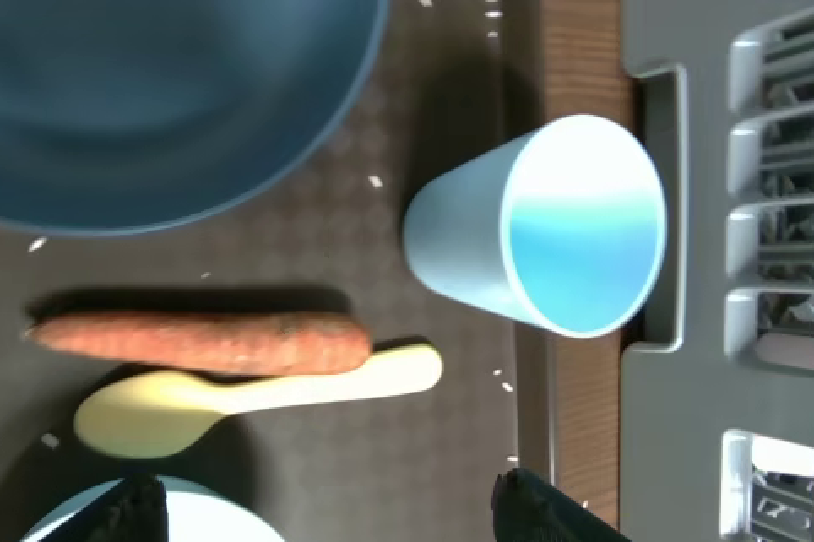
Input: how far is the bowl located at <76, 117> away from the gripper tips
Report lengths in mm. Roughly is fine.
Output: 168 mm
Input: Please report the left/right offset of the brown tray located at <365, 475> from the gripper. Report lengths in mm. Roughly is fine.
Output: 18 mm to the right
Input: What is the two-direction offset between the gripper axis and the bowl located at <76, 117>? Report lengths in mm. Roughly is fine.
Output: 89 mm to the left, 47 mm up
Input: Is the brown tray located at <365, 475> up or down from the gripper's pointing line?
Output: down
